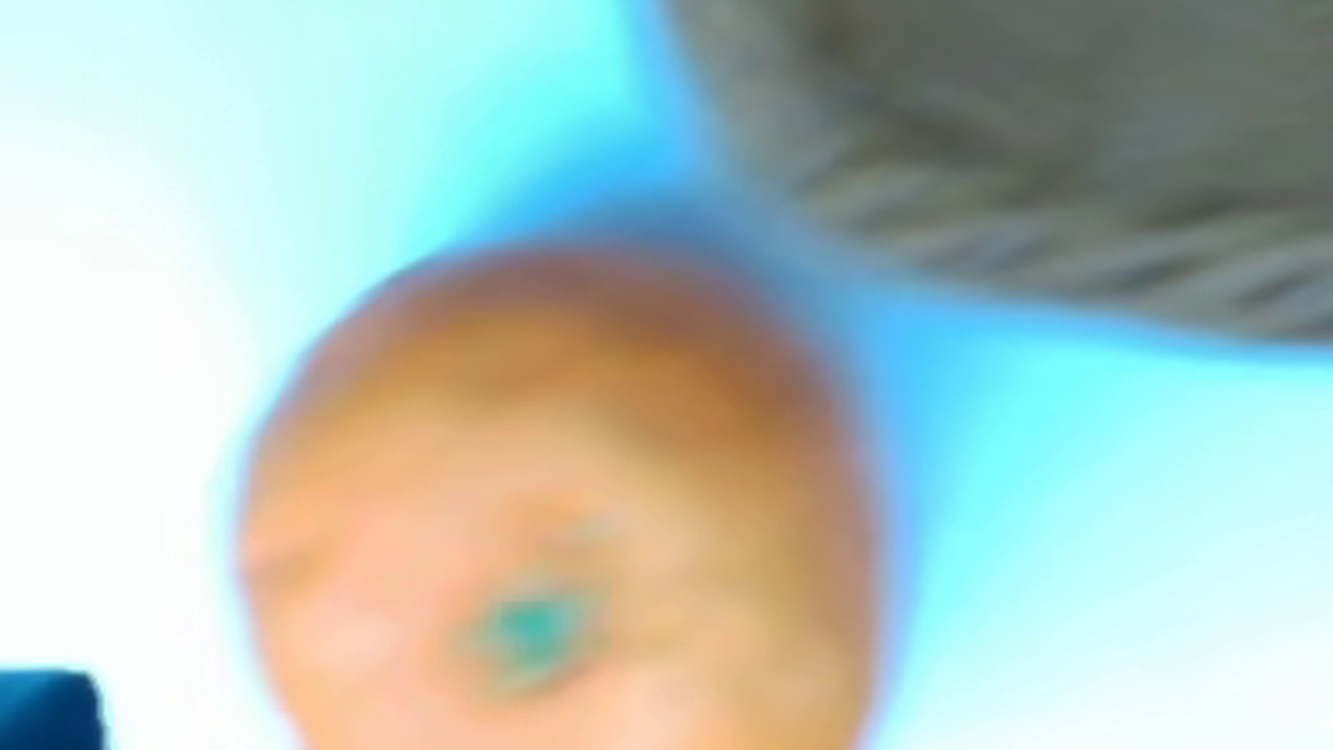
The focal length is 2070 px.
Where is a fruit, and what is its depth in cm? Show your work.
Location: (561, 558)
Edge pixels: (246, 582), (875, 582)
Size in pixels = 875 - 246 = 629 px
Actual size ≈ 6.4 cm
Distance from the camera = focal length * actual size / size in pixels = 2070 * 6.4 / 629 = 21.1 cm
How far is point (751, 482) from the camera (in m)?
0.204
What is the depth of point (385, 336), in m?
0.210
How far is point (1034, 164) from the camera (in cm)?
18.4
